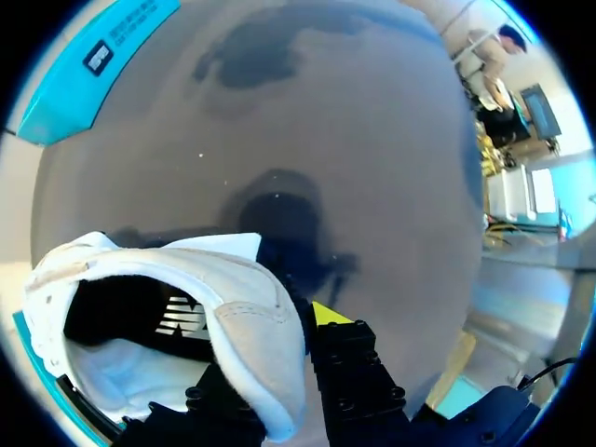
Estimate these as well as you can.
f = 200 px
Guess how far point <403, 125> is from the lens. 19.1 centimetres.
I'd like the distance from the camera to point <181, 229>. 16.6 centimetres.
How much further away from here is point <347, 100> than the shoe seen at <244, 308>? 11.5 centimetres.
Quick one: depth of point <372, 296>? 18.5 centimetres.
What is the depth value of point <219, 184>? 17.0 centimetres.
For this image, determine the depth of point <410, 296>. 19.0 centimetres.
